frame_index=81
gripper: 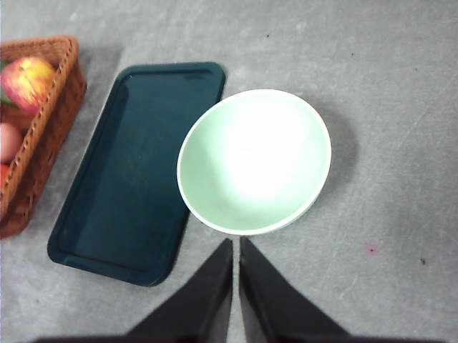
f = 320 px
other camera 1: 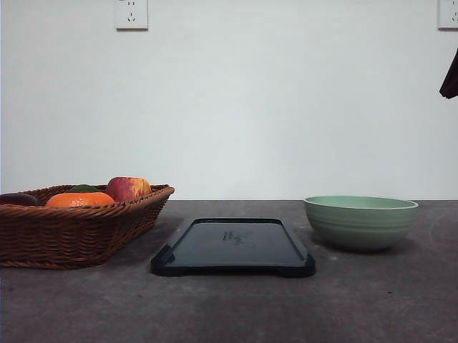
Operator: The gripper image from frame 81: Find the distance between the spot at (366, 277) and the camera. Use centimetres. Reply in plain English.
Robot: It's roughly 26.2 centimetres from the lens.
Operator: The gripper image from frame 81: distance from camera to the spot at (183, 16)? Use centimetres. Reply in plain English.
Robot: Looks like 46.7 centimetres.
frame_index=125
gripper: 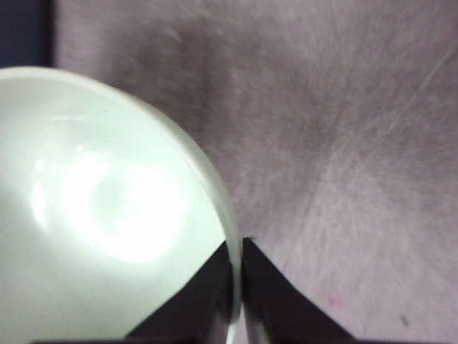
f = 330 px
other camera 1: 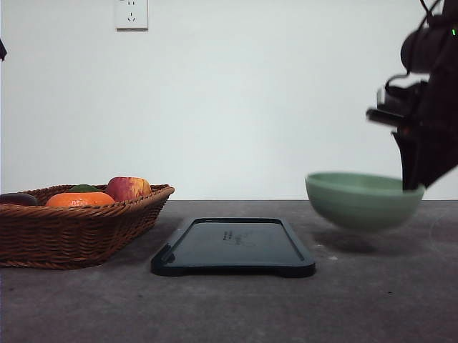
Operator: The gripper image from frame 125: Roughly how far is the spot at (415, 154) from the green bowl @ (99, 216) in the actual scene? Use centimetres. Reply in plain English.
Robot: Around 15.5 centimetres, point to point.
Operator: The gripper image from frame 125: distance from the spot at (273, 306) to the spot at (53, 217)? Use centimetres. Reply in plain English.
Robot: Somewhere around 12.2 centimetres.
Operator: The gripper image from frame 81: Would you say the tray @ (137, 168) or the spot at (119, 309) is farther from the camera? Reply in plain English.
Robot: That's the tray @ (137, 168).
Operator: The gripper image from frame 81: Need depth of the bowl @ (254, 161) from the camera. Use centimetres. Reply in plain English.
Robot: 34.1 centimetres.
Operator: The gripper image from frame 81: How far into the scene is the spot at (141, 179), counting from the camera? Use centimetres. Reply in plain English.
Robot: Roughly 37.1 centimetres from the viewpoint.
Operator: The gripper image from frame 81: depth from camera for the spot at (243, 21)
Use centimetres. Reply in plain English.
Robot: About 42.2 centimetres from the camera.
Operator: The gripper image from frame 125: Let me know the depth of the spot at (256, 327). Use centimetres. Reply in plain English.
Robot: 8.7 centimetres or so.
